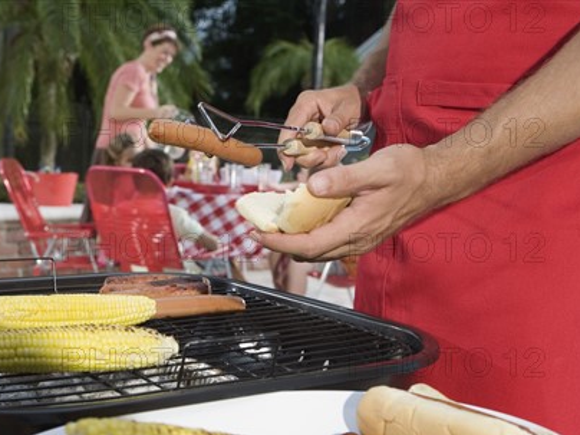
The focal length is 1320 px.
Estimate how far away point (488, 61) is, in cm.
124.1
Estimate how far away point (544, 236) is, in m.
1.218
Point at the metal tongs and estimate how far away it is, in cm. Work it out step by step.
Pixel: (292, 144)
Endpoints: (200, 114), (369, 144)
Size in the image = √((369 − 200)² + (144 − 114)²) = 172 px
Physical size ≈ 15.9 cm
Depth = focal length × physical size ÷ size in the image = 1320 × 15.9 ÷ 172 = 122.0 cm
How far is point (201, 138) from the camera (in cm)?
113.9
